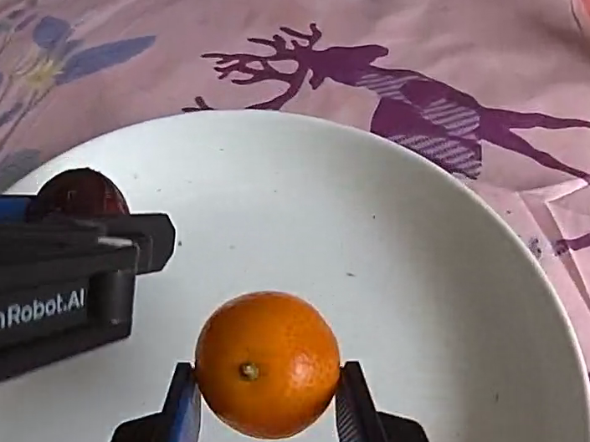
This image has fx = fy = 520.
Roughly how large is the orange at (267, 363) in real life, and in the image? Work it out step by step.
Physical size ≈ 3.2 cm
Endpoints: (234, 297), (302, 432)
Size in the image = √((302 - 234)² + (432 - 297)²) = 151 px
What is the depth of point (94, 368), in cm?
18.6
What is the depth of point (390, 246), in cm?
19.6
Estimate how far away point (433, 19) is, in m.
0.304
